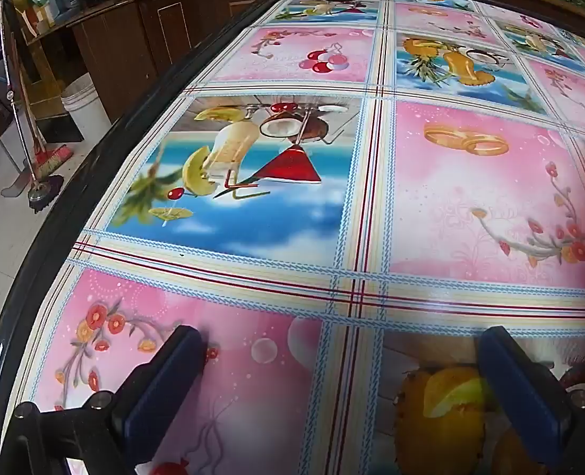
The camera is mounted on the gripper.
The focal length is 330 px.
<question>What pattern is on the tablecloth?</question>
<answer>Checked panels with fruit, drinks and flowers</answer>
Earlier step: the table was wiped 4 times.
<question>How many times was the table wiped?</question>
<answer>The table was wiped 4 times.</answer>
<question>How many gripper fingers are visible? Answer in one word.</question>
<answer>Two</answer>
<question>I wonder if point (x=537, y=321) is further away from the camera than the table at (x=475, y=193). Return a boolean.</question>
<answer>False</answer>
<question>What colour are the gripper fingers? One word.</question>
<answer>Black</answer>
